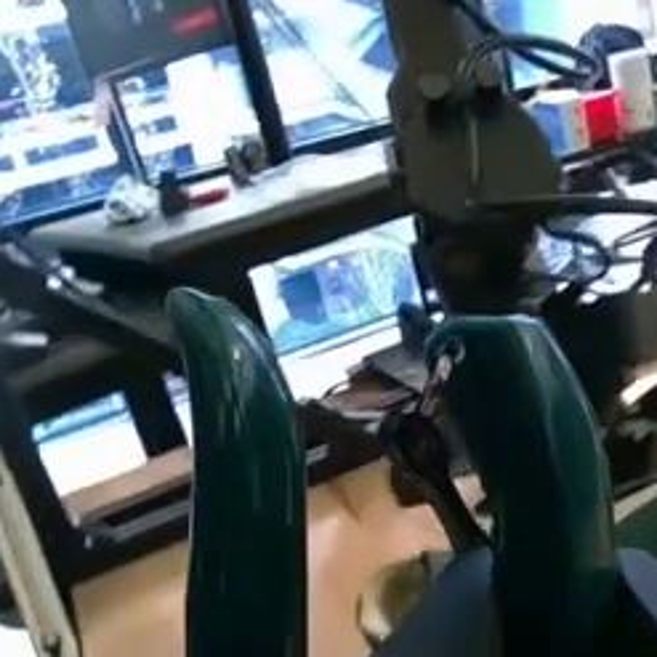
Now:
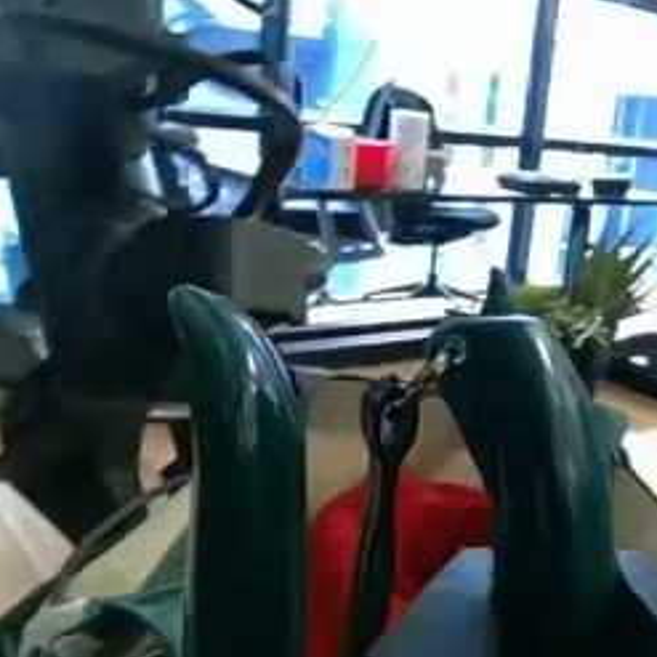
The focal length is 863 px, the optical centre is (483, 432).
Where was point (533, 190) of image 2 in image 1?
out of view
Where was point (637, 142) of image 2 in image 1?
out of view
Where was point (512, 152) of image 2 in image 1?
out of view
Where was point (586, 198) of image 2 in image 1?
out of view
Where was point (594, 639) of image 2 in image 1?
on the gripper
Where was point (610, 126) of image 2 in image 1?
out of view
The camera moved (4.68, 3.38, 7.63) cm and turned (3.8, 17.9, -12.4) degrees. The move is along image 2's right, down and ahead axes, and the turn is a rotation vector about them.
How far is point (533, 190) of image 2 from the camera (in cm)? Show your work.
Same point in image 1: out of view, so can't triangulate
Depth ≈ 316.2 cm
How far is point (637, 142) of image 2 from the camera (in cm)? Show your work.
Same point in image 1: out of view, so can't triangulate
Depth ≈ 524.0 cm
